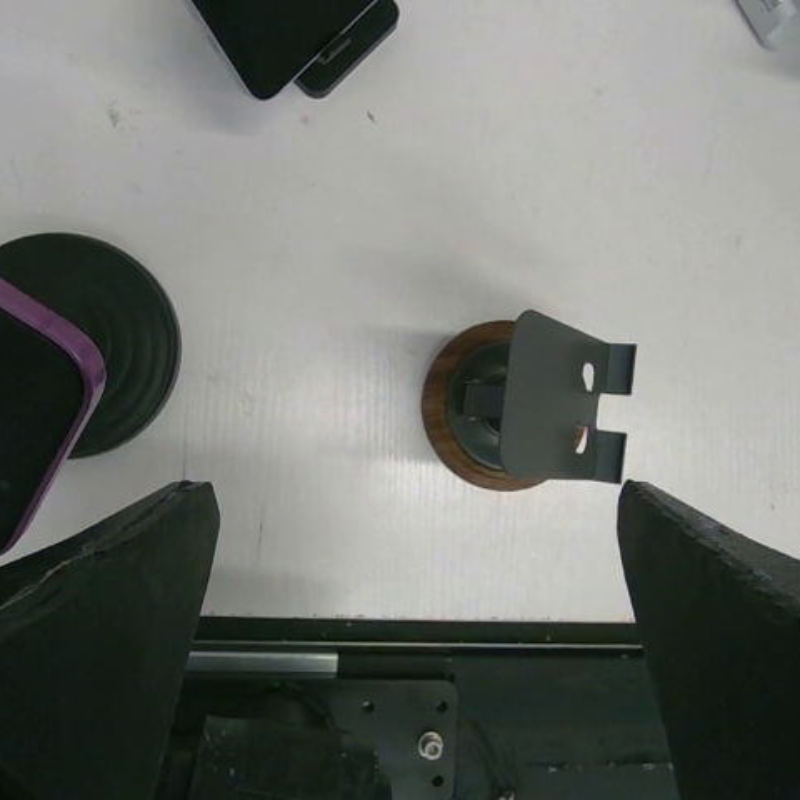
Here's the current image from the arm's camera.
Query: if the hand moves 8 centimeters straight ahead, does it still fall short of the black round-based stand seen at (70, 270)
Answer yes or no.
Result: Yes
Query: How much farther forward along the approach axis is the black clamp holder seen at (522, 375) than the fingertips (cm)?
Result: About 11.1 centimeters
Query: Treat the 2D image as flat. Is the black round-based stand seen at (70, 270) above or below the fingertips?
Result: Above
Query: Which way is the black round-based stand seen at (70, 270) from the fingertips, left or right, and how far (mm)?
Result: Left: 171 millimeters
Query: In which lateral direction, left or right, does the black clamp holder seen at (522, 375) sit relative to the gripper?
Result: Right
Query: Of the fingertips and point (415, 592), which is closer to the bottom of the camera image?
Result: Point (415, 592)
